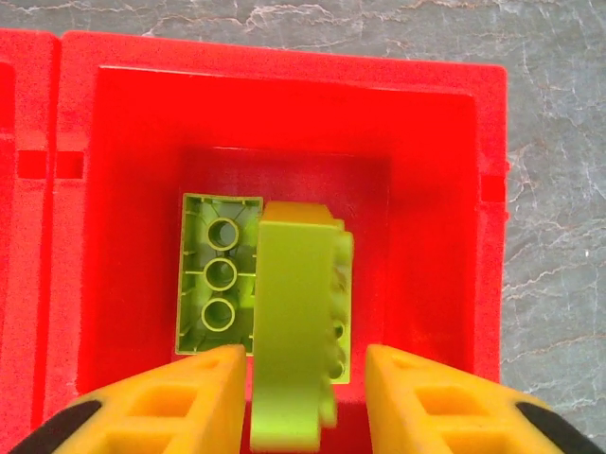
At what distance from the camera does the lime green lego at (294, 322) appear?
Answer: Roughly 86 mm.
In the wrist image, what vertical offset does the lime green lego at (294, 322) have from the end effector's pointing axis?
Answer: Up by 14 mm.
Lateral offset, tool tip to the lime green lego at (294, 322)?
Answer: Left by 3 mm.
